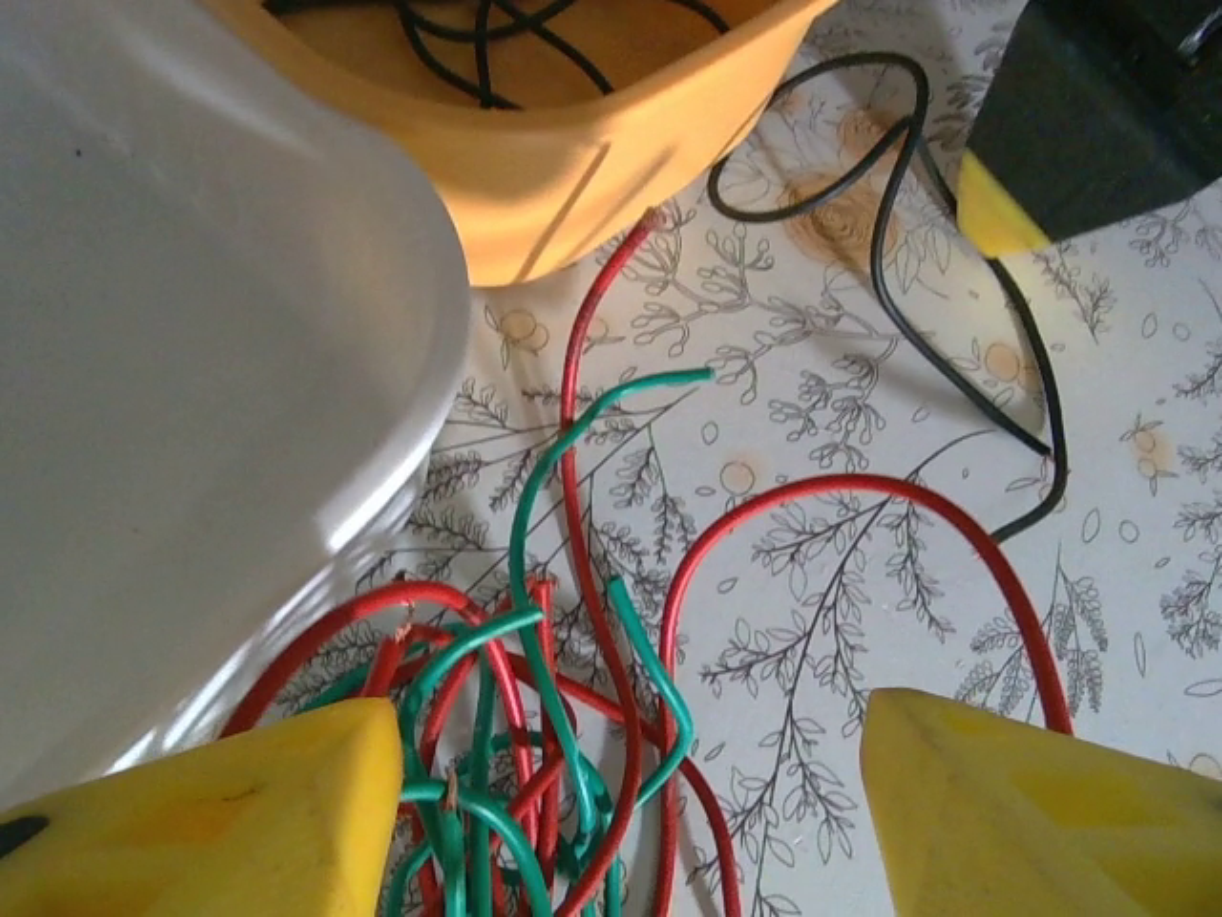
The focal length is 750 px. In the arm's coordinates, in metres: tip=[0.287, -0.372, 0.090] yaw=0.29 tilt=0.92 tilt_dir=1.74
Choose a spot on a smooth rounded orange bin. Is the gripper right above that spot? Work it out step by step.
Smooth rounded orange bin: pixel (541, 182)
Where the gripper would land: (582, 768)
Offset right in the picture ≈ -0.015 m
Offset up in the picture ≈ 0.107 m
Picture right, in the arm's axes = (cos(yaw), sin(yaw)) = (cos(0.29), sin(0.29)) = (0.958, 0.286)
Picture up, in the arm's axes = (-sin(yaw), cos(yaw)) = (-0.286, 0.958)
Move = offset right × picture right + offset up × picture up = -0.015 × (0.958, 0.286) + 0.107 × (-0.286, 0.958) = (-0.045, 0.098) m
Target = tip + move = (0.287, -0.372) + (-0.045, 0.098) = (0.242, -0.274) m
Length of the move = √((-0.045)² + 0.098²) = 0.108 m
Lined up (within 0.02 m)? 0.108 ≥ 0.02, so no
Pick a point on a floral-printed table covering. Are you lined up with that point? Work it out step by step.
Floral-printed table covering: pixel (842, 597)
Where the gripper would land: (582, 768)
Offset right in the picture ≈ 0.063 m
Offset up in the picture ≈ 0.039 m
Picture right, in the arm's axes = (cos(yaw), sin(yaw)) = (cos(0.29), sin(0.29)) = (0.958, 0.286)
Picture up, in the arm's axes = (-sin(yaw), cos(yaw)) = (-0.286, 0.958)
Move = offset right × picture right + offset up × picture up = 0.063 × (0.958, 0.286) + 0.039 × (-0.286, 0.958) = (0.049, 0.055) m
Target = tip + move = (0.287, -0.372) + (0.049, 0.055) = (0.336, -0.317) m
Length of the move = √(0.049² + 0.055²) = 0.074 m
Lined up (within 0.02 m)? 0.074 ≥ 0.02, so no
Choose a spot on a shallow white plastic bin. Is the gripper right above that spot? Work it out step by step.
Shallow white plastic bin: pixel (235, 304)
Where the gripper would land: (582, 768)
Offset right in the picture ≈ -0.087 m
Offset up in the picture ≈ 0.103 m
Picture right, in the arm's axes = (cos(yaw), sin(yaw)) = (cos(0.29), sin(0.29)) = (0.958, 0.286)
Picture up, in the arm's axes = (-sin(yaw), cos(yaw)) = (-0.286, 0.958)
Move = offset right × picture right + offset up × picture up = -0.087 × (0.958, 0.286) + 0.103 × (-0.286, 0.958) = (-0.113, 0.074) m
Target = tip + move = (0.287, -0.372) + (-0.113, 0.074) = (0.174, -0.298) m
Length of the move = √((-0.113)² + 0.074²) = 0.135 m
Lined up (within 0.02 m)? 0.135 ≥ 0.02, so no
